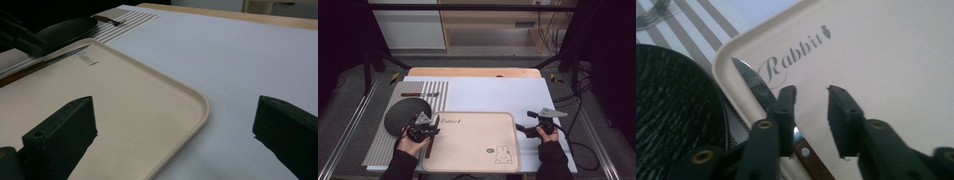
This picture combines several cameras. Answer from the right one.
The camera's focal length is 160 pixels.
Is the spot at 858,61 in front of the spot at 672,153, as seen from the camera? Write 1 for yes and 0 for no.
0
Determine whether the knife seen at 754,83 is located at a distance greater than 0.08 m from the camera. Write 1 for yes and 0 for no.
1
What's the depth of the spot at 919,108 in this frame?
Roughly 0.148 m.
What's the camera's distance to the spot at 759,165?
0.050 m or so.
